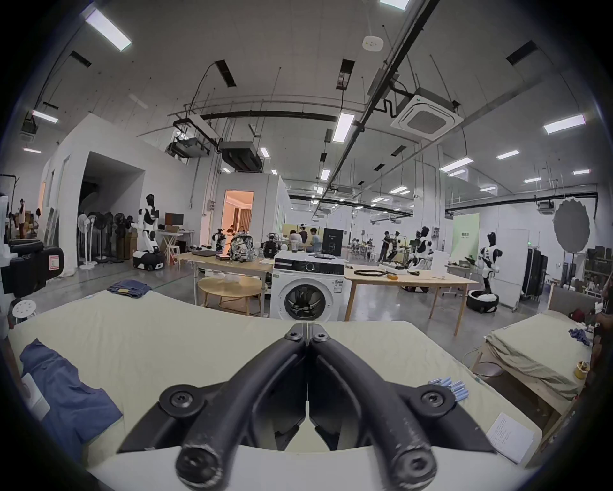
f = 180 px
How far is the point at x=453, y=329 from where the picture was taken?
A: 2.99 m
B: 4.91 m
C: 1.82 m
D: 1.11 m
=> C
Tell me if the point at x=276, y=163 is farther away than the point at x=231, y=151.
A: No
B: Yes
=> B
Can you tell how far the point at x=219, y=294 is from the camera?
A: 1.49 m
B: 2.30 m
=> A
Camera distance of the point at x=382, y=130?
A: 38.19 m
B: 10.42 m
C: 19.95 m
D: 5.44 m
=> D
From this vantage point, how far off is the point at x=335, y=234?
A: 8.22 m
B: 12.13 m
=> A
